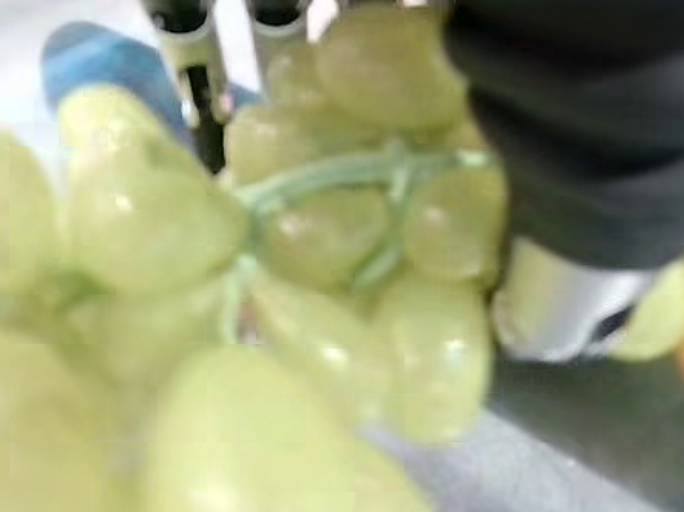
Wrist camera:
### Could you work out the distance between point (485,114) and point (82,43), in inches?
11.7 in

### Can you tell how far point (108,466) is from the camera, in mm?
Around 73 mm.

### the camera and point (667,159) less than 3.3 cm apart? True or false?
false

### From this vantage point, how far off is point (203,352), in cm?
Estimated at 8.7 cm.

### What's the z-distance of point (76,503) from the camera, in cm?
The camera is 6.8 cm from point (76,503).

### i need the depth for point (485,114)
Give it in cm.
I'd estimate 6.5 cm.

